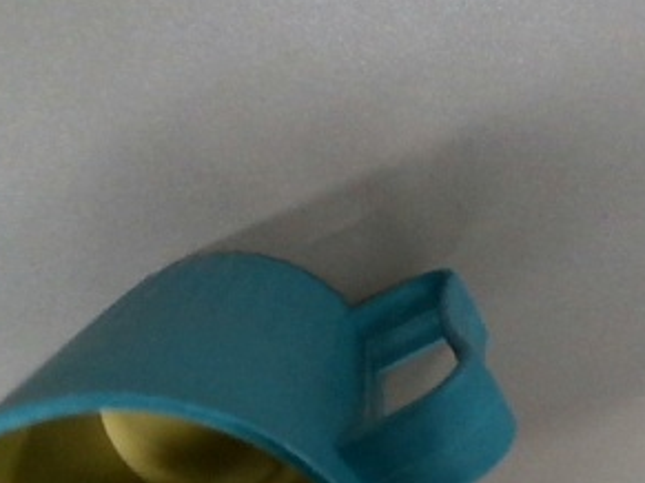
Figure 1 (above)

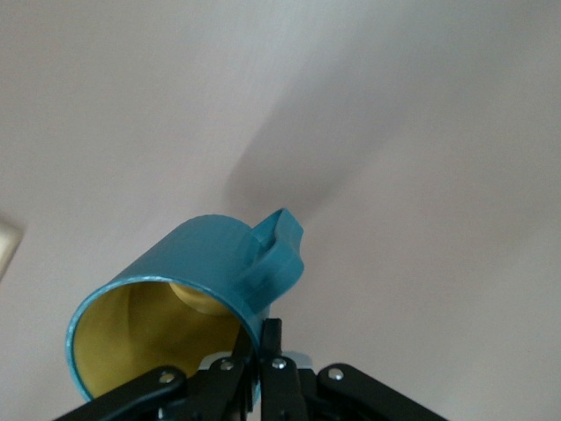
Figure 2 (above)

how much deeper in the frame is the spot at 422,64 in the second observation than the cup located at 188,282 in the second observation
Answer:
Just about 14.1 cm.
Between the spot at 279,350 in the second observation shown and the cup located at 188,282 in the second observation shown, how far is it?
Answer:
It comes to 4.3 cm.
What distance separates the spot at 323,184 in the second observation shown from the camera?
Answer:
Roughly 28.6 cm.
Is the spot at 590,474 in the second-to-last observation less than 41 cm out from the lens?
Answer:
yes
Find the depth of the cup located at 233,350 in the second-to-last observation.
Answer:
The cup located at 233,350 in the second-to-last observation sits about 15.6 cm away.
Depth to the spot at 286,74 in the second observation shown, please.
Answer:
Roughly 26.3 cm from the viewpoint.
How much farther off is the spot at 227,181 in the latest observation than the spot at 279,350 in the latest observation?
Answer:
By about 15.3 cm.
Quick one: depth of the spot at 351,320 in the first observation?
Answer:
Around 20.7 cm.
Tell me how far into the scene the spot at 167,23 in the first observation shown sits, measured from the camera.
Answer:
20.6 cm or so.
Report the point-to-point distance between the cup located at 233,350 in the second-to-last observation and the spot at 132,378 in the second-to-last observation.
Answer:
2.1 cm
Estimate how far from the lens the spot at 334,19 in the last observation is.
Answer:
About 25.3 cm from the camera.
